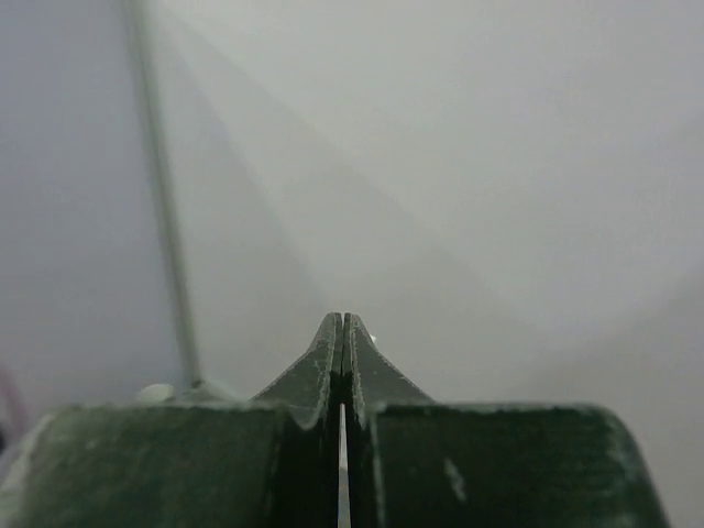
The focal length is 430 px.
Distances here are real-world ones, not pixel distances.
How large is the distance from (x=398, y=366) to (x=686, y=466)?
412mm

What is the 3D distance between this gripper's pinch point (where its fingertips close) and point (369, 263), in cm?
57.8

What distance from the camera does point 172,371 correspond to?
3.653 ft

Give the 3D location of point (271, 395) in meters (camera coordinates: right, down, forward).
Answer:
(-0.015, 0.025, 0.083)

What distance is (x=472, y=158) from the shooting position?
0.574m

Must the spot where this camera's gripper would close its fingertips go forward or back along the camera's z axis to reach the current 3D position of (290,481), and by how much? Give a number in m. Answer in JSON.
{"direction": "back", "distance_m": 0.108}

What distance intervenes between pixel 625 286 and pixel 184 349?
99.6 cm

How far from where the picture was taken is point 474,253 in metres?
0.615

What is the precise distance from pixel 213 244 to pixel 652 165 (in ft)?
2.618

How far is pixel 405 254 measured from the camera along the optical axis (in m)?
0.679

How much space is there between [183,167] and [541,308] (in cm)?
76.0

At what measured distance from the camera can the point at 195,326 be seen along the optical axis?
110.0cm

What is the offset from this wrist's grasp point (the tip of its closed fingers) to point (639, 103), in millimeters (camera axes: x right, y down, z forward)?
(312, -193, 306)

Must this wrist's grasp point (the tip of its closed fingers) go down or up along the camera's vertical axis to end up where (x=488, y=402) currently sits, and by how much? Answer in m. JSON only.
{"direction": "down", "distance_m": 0.196}

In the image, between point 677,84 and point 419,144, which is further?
point 419,144

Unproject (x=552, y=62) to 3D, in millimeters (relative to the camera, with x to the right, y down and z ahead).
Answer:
(232, -232, 488)

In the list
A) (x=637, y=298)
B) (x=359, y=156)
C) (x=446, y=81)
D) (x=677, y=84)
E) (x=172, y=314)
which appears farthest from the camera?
(x=172, y=314)

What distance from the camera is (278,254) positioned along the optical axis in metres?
0.841

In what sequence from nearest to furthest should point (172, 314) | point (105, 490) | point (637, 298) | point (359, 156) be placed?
point (105, 490) < point (637, 298) < point (359, 156) < point (172, 314)

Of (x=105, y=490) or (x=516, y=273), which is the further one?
(x=516, y=273)

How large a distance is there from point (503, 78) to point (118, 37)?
74.2 centimetres

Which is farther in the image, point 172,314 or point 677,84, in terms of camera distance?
point 172,314

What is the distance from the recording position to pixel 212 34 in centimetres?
76.5

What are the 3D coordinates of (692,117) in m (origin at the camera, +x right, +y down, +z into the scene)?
(0.350, -0.151, 0.434)

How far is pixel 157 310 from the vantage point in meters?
1.041

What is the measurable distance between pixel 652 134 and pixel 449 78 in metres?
0.243

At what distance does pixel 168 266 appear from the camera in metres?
1.032
